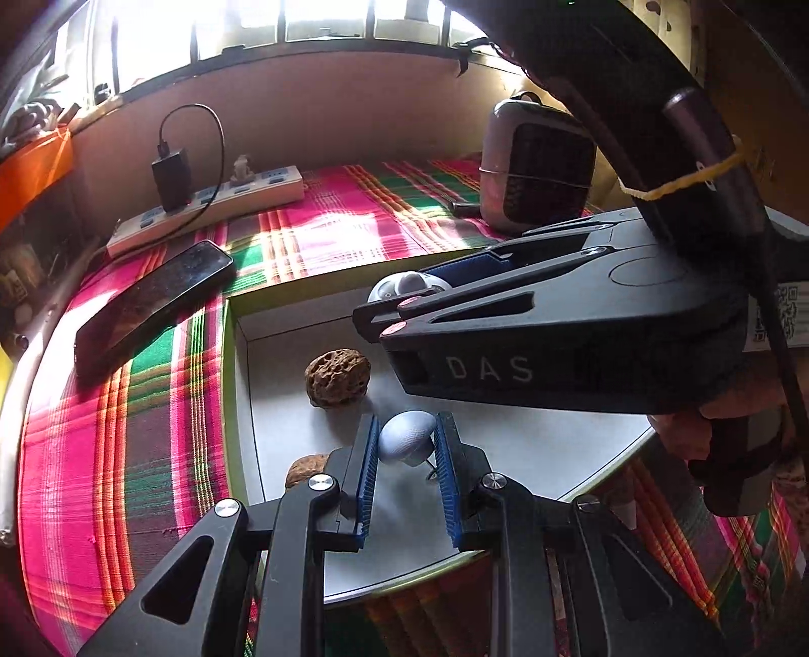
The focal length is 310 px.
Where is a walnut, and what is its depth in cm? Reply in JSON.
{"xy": [338, 377], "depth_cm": 12.6}
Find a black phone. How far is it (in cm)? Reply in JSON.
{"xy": [183, 281], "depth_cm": 19.1}
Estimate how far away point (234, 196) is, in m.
0.273
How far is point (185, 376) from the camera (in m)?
0.151
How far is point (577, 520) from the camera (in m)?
0.060
